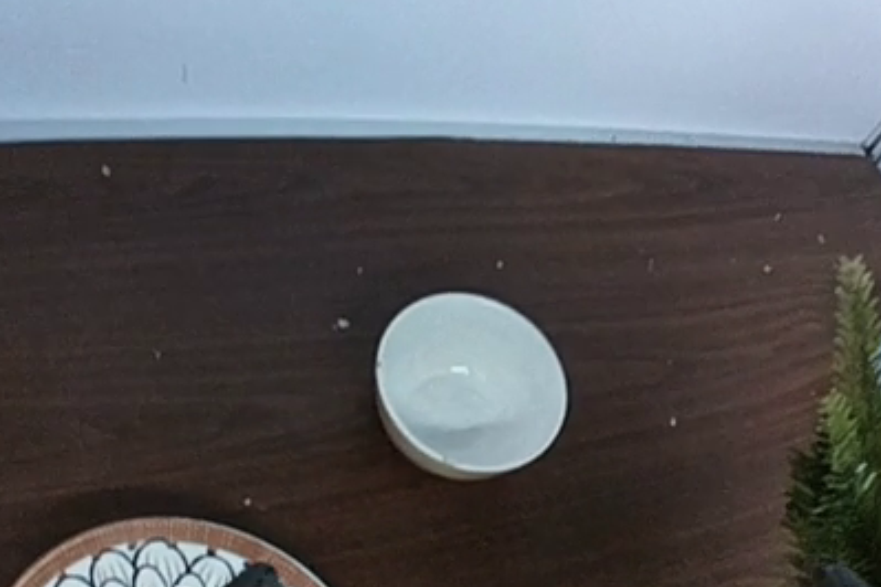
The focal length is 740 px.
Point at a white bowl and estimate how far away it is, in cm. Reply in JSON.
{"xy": [471, 385], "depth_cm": 47.6}
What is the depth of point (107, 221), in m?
0.460
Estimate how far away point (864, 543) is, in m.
0.240
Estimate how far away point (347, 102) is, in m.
0.615
